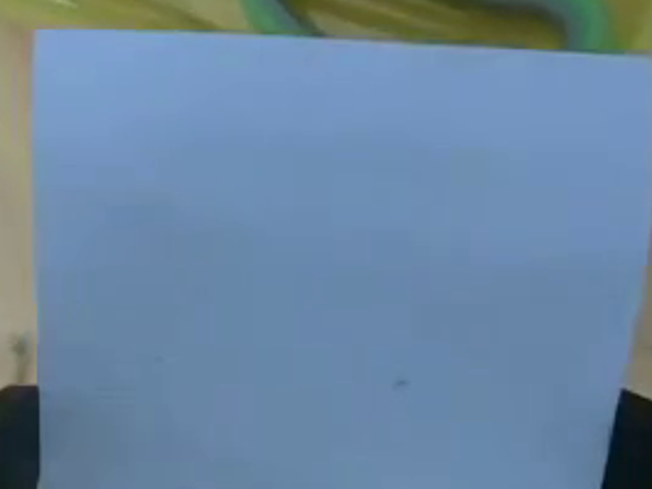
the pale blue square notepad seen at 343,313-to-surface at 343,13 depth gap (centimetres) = 6.7
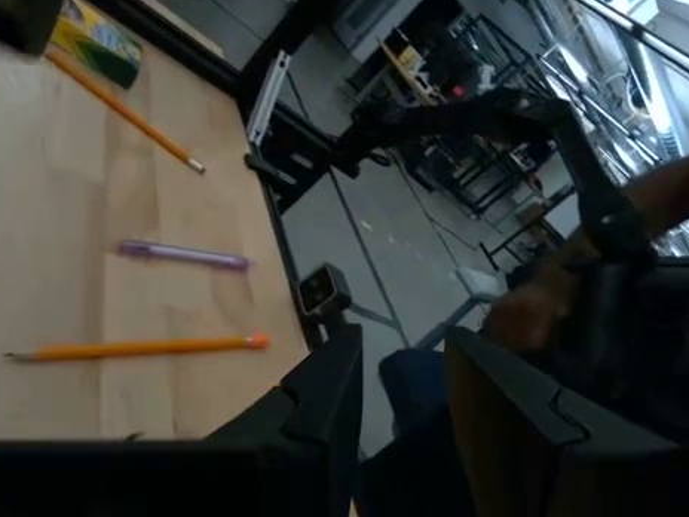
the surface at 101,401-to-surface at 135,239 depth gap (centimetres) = 11.3
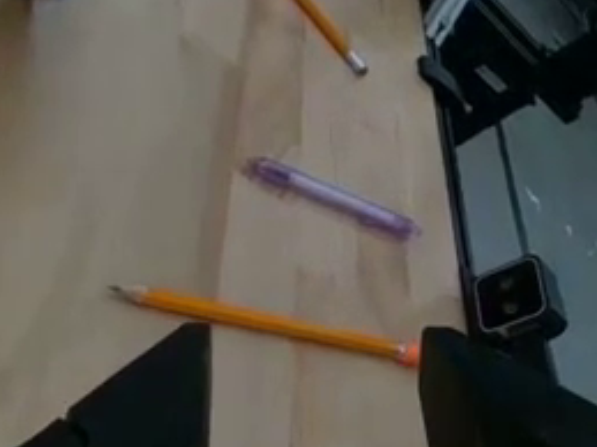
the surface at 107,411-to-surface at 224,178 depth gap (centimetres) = 30.4
